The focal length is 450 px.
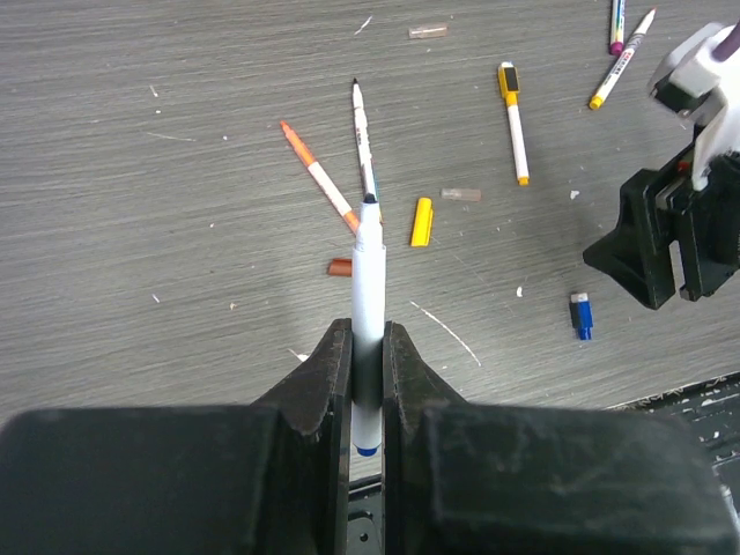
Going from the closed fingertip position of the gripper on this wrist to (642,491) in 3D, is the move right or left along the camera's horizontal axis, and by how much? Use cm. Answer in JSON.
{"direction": "right", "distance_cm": 2.1}

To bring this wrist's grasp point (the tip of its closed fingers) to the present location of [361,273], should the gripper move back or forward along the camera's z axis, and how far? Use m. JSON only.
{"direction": "back", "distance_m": 0.029}

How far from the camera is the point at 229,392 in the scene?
34.2 cm

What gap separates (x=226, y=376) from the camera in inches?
13.48

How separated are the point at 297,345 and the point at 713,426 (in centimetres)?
37.8

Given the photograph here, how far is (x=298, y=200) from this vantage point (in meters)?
0.367

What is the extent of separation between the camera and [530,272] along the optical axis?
0.393 metres

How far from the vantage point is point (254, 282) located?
354 millimetres

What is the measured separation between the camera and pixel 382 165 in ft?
1.254

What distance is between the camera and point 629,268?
0.329m

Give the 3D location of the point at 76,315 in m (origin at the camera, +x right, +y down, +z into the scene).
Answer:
(-0.216, 0.026, 0.331)

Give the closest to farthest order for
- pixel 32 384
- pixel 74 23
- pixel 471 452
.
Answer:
pixel 471 452
pixel 32 384
pixel 74 23

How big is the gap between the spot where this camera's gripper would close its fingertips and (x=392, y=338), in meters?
0.026

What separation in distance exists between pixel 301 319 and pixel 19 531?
0.329m

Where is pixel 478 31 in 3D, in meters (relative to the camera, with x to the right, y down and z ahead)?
(0.099, -0.228, 0.413)

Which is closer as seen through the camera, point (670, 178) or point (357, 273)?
point (357, 273)

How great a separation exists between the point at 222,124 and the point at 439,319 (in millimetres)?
238

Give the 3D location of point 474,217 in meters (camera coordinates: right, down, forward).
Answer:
(0.090, -0.053, 0.390)

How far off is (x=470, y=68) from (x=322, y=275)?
232 millimetres

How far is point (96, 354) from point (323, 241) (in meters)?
0.188

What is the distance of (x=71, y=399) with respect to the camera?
12.74 inches

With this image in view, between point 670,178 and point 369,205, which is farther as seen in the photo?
point 670,178

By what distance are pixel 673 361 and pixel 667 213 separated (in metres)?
0.201

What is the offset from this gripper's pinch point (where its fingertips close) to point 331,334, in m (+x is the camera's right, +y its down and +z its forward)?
(-0.009, -0.001, -0.022)

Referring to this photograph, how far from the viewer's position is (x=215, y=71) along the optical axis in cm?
36.9

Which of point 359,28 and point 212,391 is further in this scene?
point 359,28

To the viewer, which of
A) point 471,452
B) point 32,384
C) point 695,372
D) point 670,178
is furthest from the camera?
point 695,372
